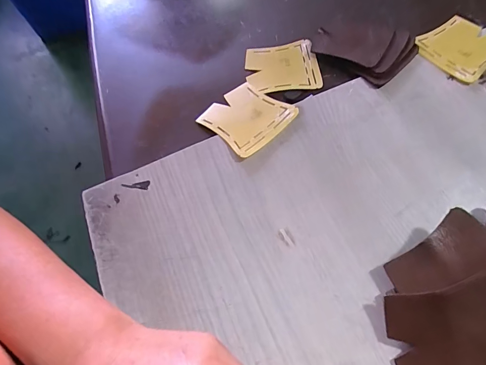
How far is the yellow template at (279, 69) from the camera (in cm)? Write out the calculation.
Edge pixels: (244, 67), (319, 67)
Actual size ~ 8.3 cm
Size in the image = 319 - 244 = 75 px
Focal length ~ 350 px
Depth = focal length * actual size / size in the image = 350 * 8.3 / 75 = 38.7 cm
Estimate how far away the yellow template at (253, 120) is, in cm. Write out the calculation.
Edge pixels: (239, 157), (294, 105)
Actual size ~ 7.6 cm
Size in the image = sqrt((294 - 239)**2 + (157 - 105)**2) = 76 px
Depth = focal length * actual size / size in the image = 350 * 7.6 / 76 = 35.0 cm
